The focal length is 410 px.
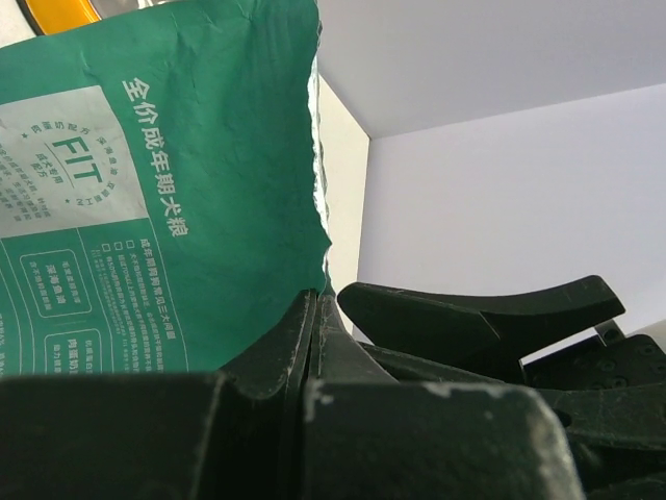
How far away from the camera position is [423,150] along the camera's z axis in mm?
1059

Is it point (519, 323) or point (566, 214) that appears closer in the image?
point (519, 323)

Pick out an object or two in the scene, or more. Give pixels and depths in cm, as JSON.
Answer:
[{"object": "bag", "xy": [155, 199], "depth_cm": 16.9}]

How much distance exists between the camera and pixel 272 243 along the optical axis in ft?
0.521

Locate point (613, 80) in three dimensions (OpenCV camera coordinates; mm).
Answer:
(580, -357, 829)

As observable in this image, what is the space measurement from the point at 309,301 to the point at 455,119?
1004 millimetres

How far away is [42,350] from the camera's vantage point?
19.6cm

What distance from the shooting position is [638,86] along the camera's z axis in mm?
837

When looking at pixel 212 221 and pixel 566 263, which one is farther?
pixel 566 263

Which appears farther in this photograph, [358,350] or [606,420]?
[606,420]

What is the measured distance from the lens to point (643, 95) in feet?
2.752

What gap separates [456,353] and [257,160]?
11.9 centimetres

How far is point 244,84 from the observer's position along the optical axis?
0.477 ft

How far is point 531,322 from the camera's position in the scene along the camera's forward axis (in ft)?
0.579

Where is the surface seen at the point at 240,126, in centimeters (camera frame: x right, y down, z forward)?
(-3.3, -4.7, 14.9)

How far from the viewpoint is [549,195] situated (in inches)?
34.48

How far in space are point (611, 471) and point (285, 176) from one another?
138 millimetres

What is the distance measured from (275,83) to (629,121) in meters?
0.971
